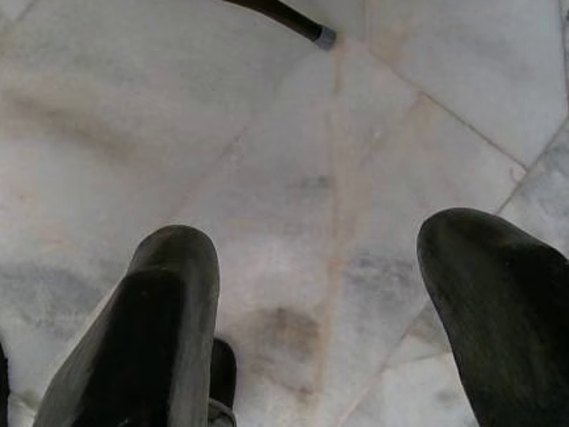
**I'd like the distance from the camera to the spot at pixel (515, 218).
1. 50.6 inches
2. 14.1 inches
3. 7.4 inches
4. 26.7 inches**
4

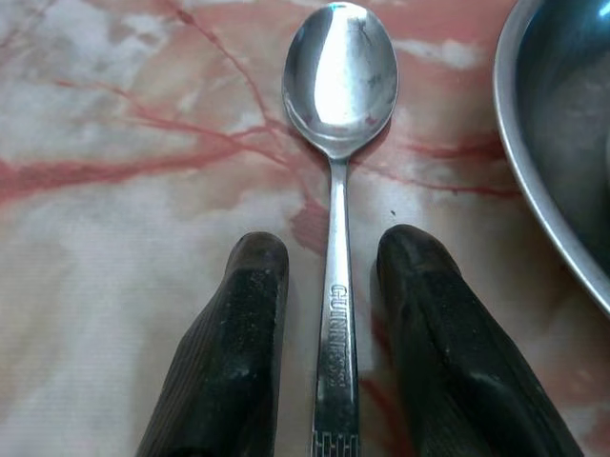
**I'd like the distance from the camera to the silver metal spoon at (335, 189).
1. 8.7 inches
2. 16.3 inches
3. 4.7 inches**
3

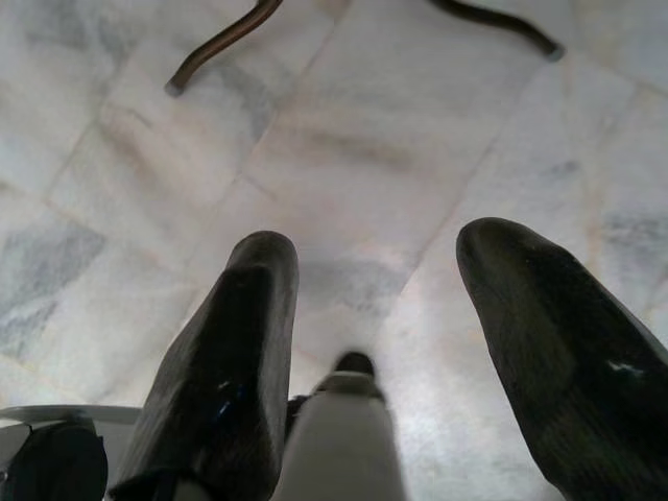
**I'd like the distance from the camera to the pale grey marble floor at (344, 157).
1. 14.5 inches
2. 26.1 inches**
2

